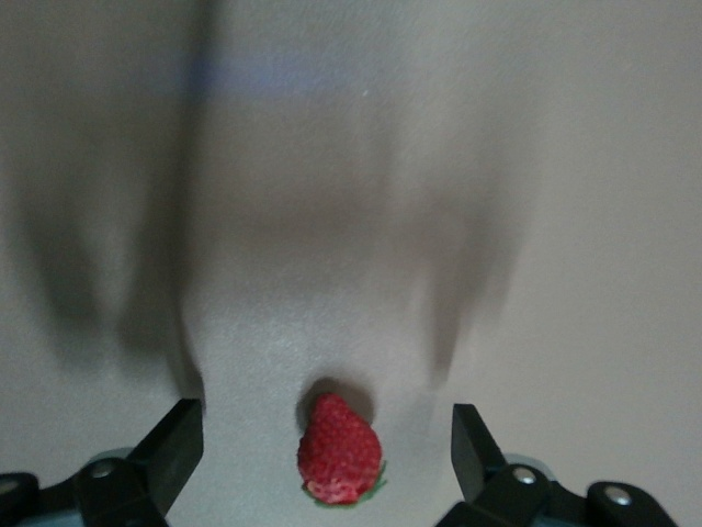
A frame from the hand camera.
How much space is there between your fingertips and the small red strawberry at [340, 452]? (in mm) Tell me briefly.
The small red strawberry at [340, 452] lies roughly 28 mm from the fingertips.
